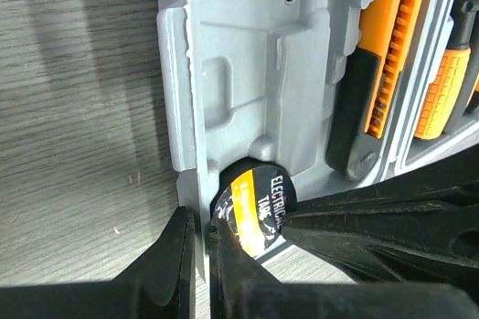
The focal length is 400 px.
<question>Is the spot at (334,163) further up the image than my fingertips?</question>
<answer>Yes.</answer>
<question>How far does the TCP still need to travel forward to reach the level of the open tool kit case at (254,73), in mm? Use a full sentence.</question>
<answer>The fingertips would draw level with the open tool kit case at (254,73) after a forward move of 33mm.</answer>
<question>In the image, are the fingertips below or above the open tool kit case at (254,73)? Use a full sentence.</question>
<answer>In the image, the fingertips are below the open tool kit case at (254,73).</answer>
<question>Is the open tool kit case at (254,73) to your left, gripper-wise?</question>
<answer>no</answer>
